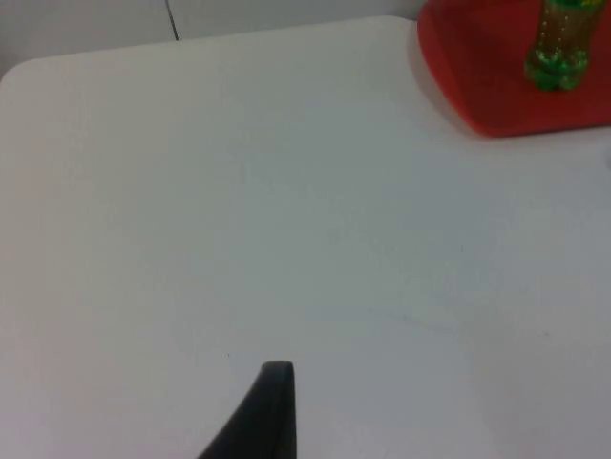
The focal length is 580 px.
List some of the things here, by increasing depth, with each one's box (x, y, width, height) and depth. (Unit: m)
green plastic bottle: [525, 0, 81, 91]; 0.589 m
red tray: [418, 0, 193, 137]; 0.677 m

